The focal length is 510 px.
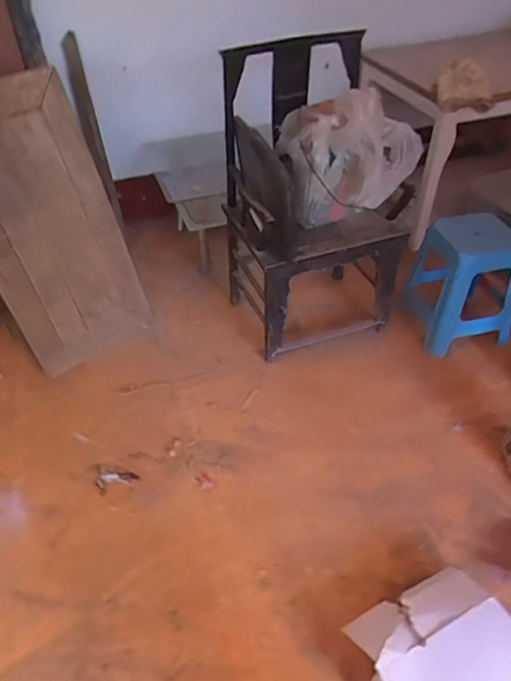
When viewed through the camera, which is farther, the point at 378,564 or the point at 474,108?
the point at 474,108

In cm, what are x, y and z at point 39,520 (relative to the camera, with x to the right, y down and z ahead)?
(-66.1, 55.1, 154.5)

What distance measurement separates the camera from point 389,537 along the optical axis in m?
1.50

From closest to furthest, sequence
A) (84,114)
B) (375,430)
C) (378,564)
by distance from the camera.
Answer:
1. (378,564)
2. (375,430)
3. (84,114)

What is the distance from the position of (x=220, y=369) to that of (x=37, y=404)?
0.68m

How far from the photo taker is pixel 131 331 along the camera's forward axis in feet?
6.73

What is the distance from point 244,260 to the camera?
6.335ft

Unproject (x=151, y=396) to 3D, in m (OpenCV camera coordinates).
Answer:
(-0.386, 0.209, 1.879)

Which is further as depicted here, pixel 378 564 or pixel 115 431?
pixel 115 431

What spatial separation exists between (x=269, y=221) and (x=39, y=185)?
2.627 ft

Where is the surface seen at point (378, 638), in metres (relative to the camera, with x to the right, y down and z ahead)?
(0.293, 0.712, 1.206)

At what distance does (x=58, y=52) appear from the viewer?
81.99 inches

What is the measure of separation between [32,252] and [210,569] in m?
1.19

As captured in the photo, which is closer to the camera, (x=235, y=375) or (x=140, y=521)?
(x=140, y=521)

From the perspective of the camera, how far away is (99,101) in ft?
7.46

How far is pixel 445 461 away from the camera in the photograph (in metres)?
1.71

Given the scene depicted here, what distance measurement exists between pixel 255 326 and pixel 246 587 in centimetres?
106.5

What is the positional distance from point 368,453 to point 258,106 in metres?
1.22

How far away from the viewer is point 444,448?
1.74 metres

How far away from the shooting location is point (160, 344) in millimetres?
2043

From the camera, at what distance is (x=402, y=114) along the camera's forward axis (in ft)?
7.80

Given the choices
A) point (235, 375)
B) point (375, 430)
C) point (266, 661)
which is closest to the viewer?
point (266, 661)

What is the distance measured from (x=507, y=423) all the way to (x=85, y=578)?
1498 millimetres
